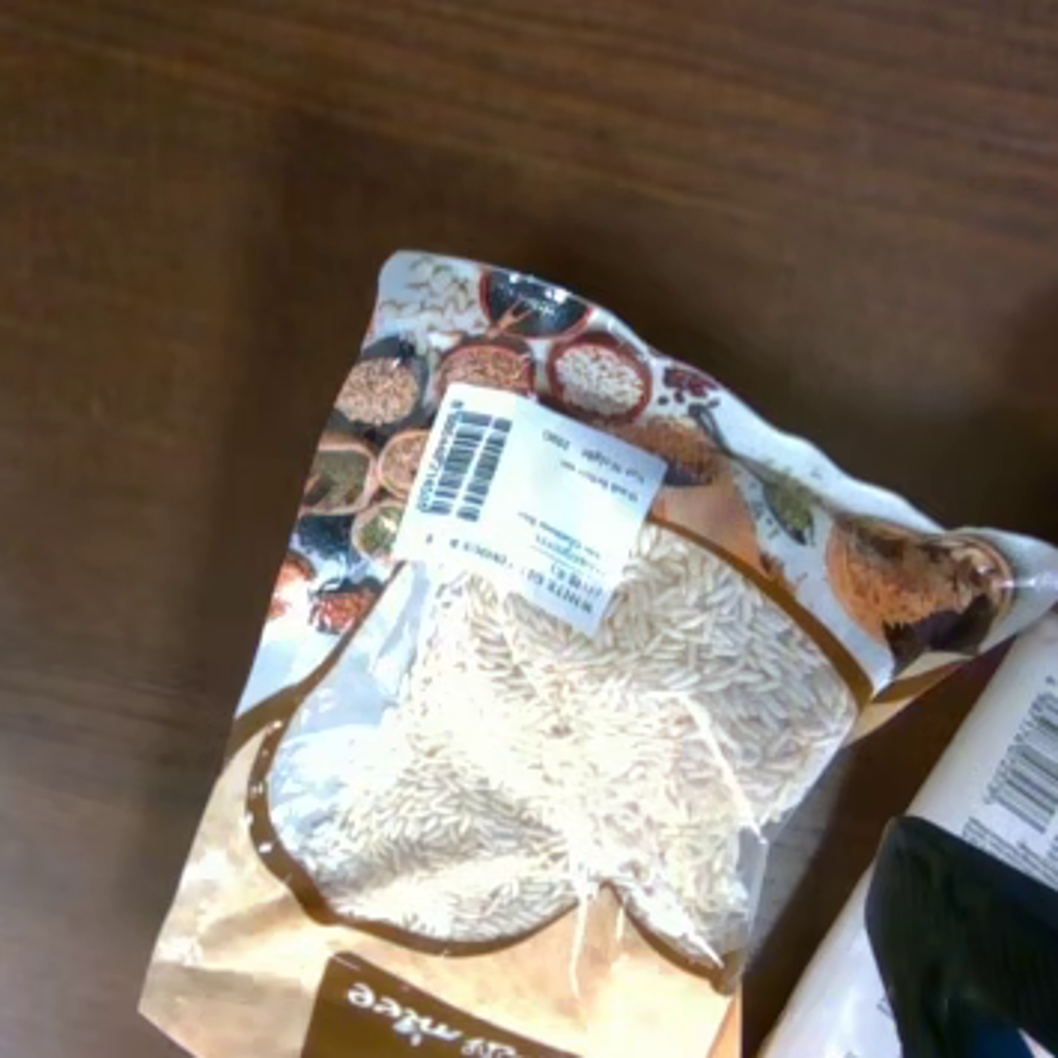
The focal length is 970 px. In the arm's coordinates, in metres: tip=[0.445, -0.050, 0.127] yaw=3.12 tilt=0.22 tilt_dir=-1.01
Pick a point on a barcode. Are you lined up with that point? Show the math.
Barcode: at (1047, 752)
Where the gripper would land: (463, 547)
Error right in the picture ≈ 0.115 m
Error up in the picture ≈ -0.030 m
Picture right, in the arm's axes = (cos(yaw), sin(yaw)) = (cos(3.12), sin(3.12)) = (-1.000, 0.022)
Picture up, in the arm's axes = (-sin(yaw), cos(yaw)) = (-0.022, -1.000)
Move = error right × picture right + error up × picture up = 0.115 × (-1.000, 0.022) + (-0.030) × (-0.022, -1.000) = (-0.114, 0.033) m
New position = tip + move = (0.445, -0.050) + (-0.114, 0.033) = (0.331, -0.017) m
Length of the move = √((-0.114)² + 0.033²) = 0.119 m
Lined up (within 0.02 m)? 0.119 ≥ 0.02, so no
